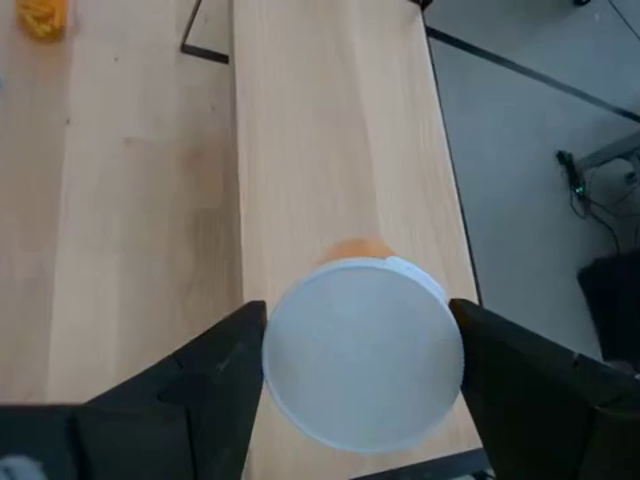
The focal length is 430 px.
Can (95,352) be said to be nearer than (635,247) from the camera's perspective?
Yes

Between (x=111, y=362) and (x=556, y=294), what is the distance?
2.11m

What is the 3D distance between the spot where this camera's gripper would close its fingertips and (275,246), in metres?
0.17

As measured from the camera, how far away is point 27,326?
0.32 m

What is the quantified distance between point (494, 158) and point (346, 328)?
219.2 centimetres

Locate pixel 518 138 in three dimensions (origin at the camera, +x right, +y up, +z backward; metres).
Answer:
(1.022, 0.527, -2.243)

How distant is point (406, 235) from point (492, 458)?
253 mm

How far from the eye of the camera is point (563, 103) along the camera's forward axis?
8.558 ft

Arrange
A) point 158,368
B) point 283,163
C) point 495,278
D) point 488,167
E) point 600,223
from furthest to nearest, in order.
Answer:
point 600,223 > point 488,167 > point 495,278 > point 283,163 > point 158,368

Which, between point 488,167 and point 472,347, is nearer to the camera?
point 472,347

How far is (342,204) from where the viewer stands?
30.8 centimetres

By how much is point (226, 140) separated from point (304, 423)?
1.271 ft

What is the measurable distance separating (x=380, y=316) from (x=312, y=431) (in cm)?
3.1

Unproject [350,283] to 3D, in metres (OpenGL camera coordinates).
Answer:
(0.007, -0.010, -0.099)

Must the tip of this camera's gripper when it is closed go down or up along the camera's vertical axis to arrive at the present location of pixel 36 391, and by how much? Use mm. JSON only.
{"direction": "down", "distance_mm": 91}

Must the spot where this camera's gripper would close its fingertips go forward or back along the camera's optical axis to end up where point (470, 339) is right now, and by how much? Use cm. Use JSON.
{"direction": "back", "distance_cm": 1.7}

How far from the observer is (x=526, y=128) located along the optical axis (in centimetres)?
231.3

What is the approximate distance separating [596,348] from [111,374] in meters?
2.29

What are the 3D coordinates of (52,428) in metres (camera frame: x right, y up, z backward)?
(-0.022, -0.015, -0.035)

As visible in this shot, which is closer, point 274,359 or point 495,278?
point 274,359

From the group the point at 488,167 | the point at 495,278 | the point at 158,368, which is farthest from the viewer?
the point at 488,167

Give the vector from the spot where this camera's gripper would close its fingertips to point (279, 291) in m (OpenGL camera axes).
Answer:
(-0.034, -0.012, -0.155)

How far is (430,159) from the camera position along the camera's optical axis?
14.53 inches

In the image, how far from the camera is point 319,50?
34.1 cm

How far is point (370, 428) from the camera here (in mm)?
100

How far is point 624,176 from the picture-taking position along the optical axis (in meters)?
2.63

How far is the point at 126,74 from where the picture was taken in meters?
0.41
